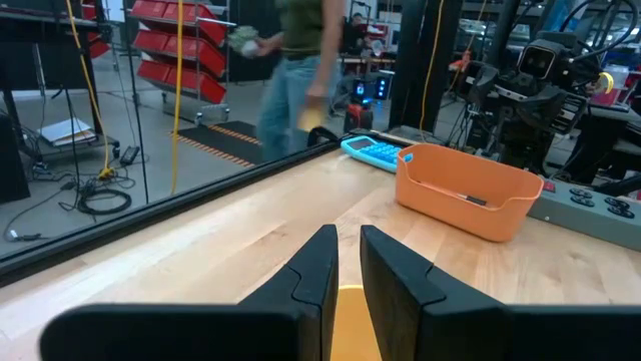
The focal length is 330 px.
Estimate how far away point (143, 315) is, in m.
0.034
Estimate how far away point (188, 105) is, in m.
3.873
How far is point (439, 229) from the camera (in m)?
0.475
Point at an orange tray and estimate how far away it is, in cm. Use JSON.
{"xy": [444, 175], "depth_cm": 56.8}
